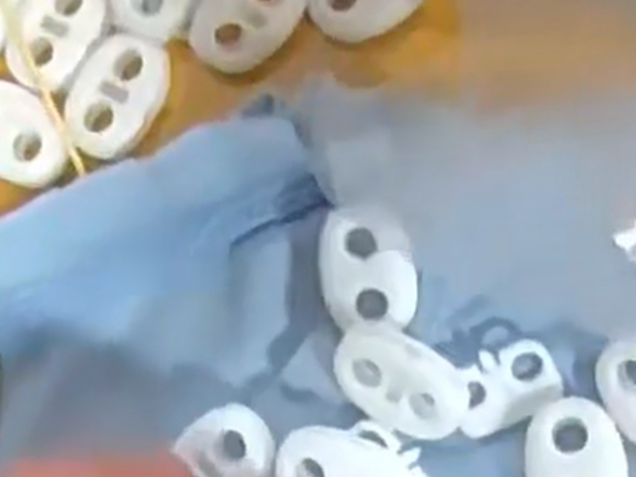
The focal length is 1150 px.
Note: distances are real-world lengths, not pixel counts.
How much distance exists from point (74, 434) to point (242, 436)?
0.105 ft

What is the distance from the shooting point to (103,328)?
199 mm

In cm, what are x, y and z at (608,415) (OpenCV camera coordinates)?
(4.5, 2.8, 17.8)

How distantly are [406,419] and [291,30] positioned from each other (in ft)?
0.23

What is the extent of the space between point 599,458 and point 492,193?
44mm

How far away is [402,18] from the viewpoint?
0.20 metres

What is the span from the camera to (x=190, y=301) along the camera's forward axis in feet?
0.65

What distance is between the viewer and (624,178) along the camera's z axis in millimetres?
181

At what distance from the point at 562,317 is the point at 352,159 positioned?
4.2 cm

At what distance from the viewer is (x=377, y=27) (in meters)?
0.20

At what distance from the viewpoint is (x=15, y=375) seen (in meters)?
0.20

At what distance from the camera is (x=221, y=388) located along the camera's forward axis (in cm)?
19.5

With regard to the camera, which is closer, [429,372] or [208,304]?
[429,372]

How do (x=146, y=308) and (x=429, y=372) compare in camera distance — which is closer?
(x=429, y=372)

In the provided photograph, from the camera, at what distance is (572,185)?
7.13 inches

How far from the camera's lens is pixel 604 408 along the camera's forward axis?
0.586 feet

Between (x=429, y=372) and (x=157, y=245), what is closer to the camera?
(x=429, y=372)

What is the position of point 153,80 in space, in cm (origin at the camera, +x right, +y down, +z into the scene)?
(-2.8, -2.7, 20.0)

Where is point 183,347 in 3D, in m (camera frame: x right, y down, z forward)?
(-0.023, 0.018, 0.197)

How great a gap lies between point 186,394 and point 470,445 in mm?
49

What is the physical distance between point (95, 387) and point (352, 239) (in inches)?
2.07
